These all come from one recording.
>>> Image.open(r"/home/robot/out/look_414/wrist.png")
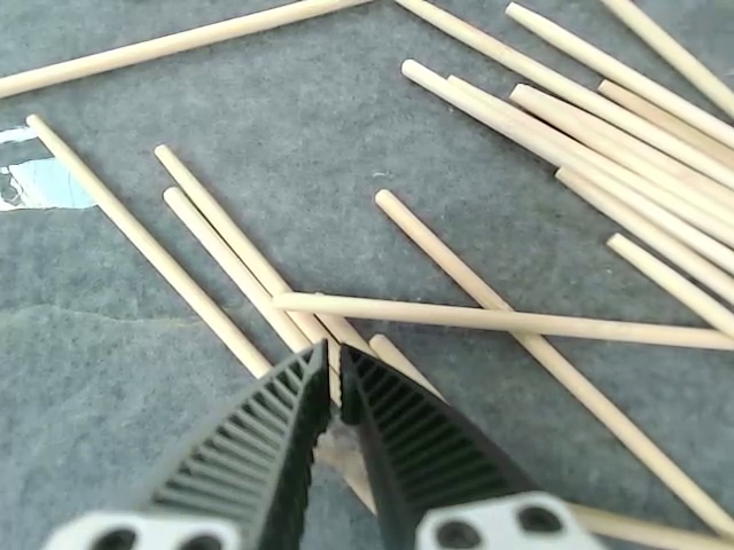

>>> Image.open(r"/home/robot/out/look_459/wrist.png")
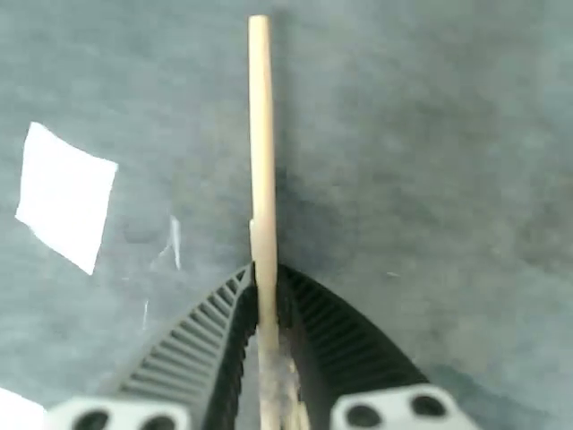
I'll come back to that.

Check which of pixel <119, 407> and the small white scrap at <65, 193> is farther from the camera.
the small white scrap at <65, 193>
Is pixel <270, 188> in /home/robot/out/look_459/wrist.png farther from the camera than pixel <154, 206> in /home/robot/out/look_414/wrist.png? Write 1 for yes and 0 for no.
0
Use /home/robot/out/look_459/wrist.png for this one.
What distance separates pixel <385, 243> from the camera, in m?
0.123 meters
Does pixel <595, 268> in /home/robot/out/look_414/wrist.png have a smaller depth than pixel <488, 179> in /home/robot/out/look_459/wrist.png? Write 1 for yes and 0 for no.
0
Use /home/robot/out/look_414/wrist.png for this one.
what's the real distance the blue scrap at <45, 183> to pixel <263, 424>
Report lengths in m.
0.120 meters
